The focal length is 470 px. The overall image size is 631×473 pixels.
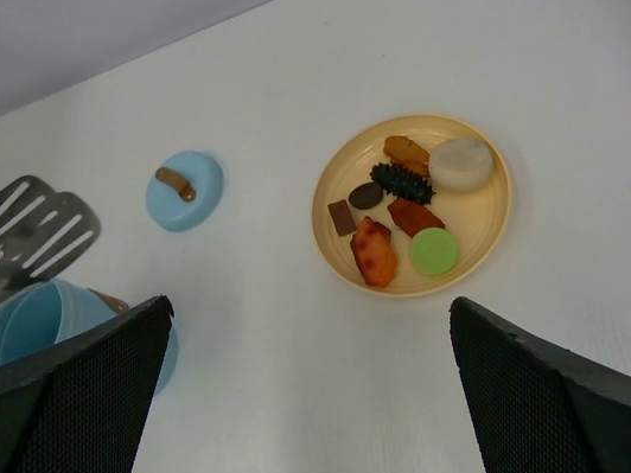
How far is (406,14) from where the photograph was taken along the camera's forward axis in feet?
1.914

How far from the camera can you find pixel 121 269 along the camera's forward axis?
606 mm

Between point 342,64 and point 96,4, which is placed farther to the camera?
point 96,4

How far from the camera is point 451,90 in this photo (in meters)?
0.515

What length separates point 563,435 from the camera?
8.0cm

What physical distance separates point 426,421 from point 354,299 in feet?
0.432

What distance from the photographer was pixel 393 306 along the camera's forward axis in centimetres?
44.9

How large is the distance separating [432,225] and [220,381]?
27.2 cm

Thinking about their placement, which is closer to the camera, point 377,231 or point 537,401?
point 537,401

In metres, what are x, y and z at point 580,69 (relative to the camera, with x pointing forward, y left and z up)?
(0.466, -0.268, 0.169)

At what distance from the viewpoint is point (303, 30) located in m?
0.646

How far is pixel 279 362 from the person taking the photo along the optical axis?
0.473 meters

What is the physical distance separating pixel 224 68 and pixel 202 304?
13.99 inches

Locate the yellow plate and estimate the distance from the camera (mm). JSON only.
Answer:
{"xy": [496, 229], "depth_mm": 421}

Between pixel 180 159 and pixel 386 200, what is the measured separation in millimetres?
282

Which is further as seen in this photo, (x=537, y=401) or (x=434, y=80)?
(x=434, y=80)

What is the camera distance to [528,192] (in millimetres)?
439

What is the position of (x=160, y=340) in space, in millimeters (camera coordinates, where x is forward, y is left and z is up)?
(142, 48, -32)
